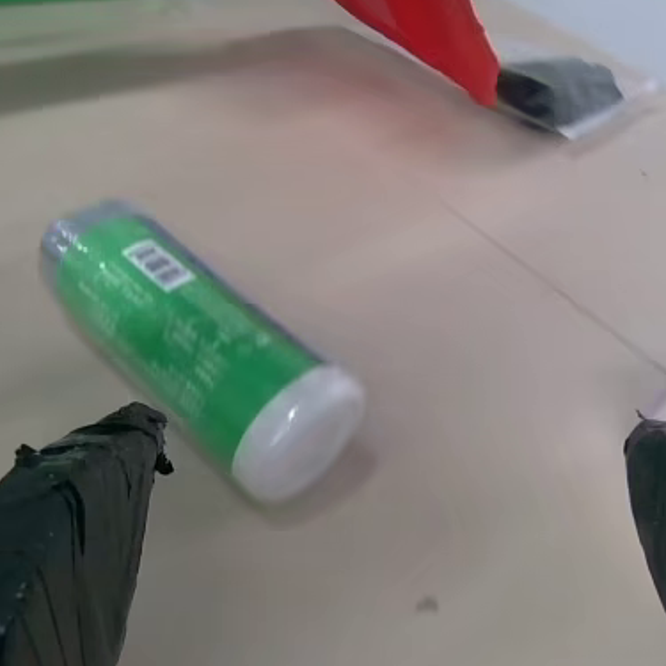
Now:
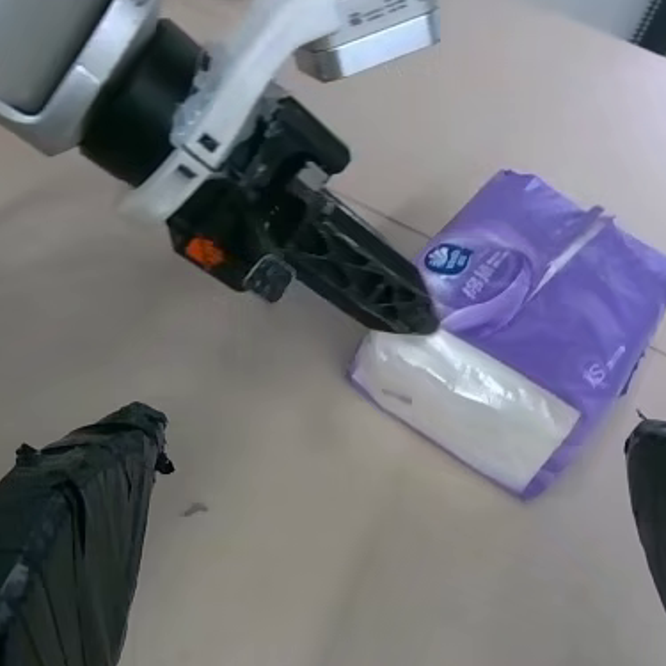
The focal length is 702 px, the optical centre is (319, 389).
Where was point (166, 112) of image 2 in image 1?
moved
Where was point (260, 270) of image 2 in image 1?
moved
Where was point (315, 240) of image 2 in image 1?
moved
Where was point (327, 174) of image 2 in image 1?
moved
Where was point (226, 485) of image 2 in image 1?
[473, 594]
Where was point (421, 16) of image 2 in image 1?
moved
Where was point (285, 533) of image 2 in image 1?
[521, 662]
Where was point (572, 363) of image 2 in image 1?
out of view
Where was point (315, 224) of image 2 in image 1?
moved
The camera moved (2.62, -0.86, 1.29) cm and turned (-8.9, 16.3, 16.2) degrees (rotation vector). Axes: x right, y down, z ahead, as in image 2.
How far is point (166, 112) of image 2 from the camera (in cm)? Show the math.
Same point in image 1: it moved, so can't triangulate
Depth ≈ 19.3 cm
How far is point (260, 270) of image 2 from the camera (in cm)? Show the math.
Same point in image 1: it moved, so can't triangulate
Depth ≈ 22.1 cm
